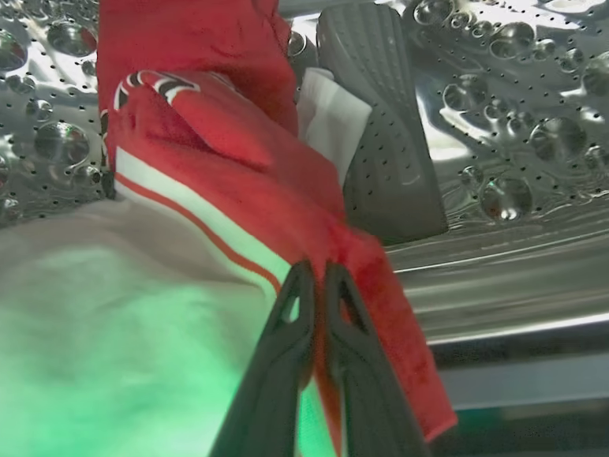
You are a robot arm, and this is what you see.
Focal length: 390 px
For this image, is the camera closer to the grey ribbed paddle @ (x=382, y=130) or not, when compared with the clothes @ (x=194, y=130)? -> no
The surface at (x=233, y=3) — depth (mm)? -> approximately 225 mm
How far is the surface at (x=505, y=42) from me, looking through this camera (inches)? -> approximately 8.8 in
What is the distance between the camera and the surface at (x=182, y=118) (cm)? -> approximately 19.2 cm
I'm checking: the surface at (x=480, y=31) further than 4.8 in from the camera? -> yes
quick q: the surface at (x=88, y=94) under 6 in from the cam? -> no
